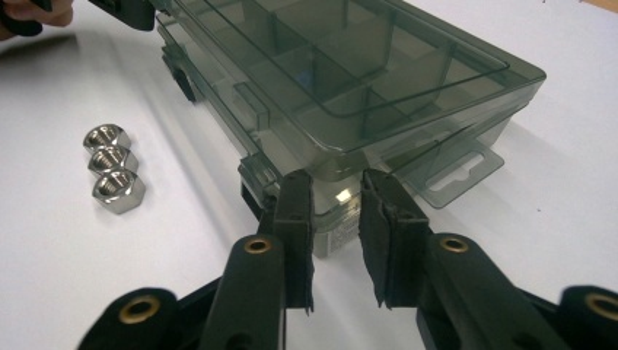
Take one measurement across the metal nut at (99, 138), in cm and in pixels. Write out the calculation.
Real span ≈ 2.4 cm
Edge pixels: (83, 140), (126, 135)
Apparent span = √((126 − 83)² + (140 − 135)²) = 43 px
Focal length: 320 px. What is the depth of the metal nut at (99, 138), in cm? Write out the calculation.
Depth = focal length × real span / apparent span = 320 × 2.4 / 43 = 17.9 cm
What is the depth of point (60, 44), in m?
0.277
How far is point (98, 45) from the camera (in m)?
0.275
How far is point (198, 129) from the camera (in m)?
0.206
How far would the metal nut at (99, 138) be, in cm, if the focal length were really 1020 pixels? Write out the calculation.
Depth = focal length × real span / apparent span = 1020 × 2.4 / 43 = 56.9 cm
